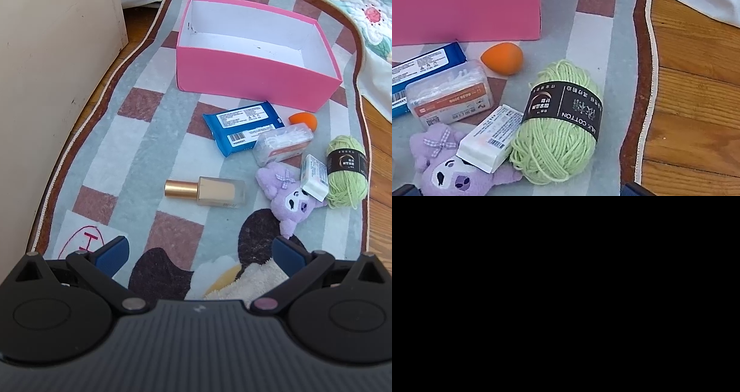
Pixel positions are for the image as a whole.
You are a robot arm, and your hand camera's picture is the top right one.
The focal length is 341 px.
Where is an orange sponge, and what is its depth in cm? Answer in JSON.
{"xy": [503, 59], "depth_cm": 39.8}
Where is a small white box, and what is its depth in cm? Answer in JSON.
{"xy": [488, 139], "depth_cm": 33.2}
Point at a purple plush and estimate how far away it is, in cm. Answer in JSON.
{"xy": [455, 179], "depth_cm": 32.6}
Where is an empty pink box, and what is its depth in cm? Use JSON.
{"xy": [441, 10], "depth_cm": 39.7}
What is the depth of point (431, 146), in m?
0.35
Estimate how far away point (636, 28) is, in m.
0.45
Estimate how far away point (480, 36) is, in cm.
43.9
